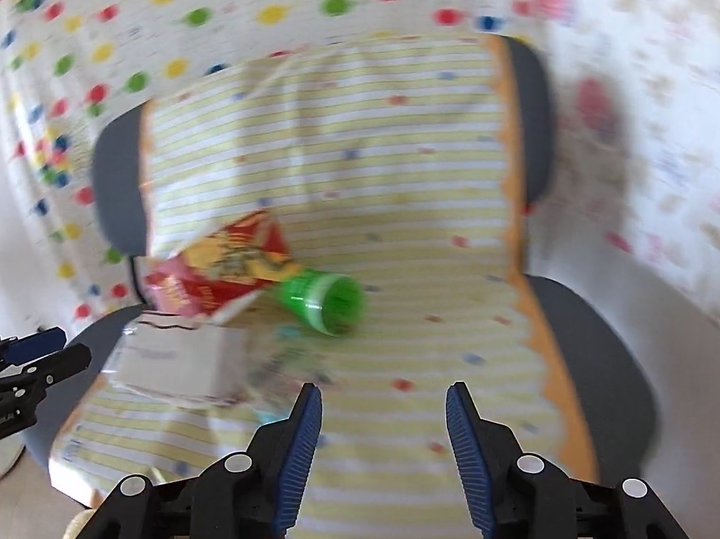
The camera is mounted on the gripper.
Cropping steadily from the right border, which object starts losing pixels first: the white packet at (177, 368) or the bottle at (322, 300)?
the bottle
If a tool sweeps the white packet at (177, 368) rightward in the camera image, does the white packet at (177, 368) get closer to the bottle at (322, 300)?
yes
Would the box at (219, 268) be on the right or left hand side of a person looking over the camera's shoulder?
left
